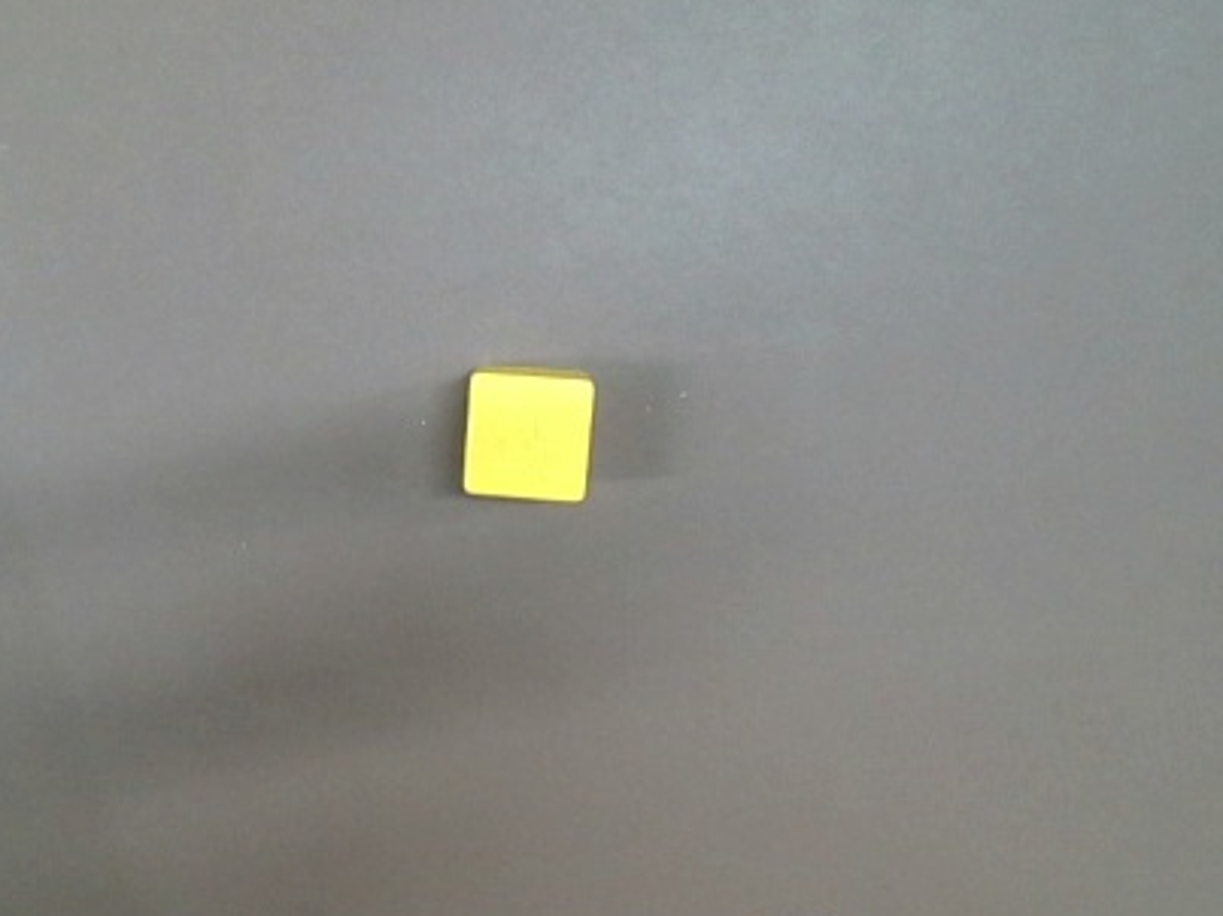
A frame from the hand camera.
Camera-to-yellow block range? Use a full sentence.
The distance from the camera to the yellow block comes out to 487 millimeters.
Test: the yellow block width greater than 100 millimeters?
No.
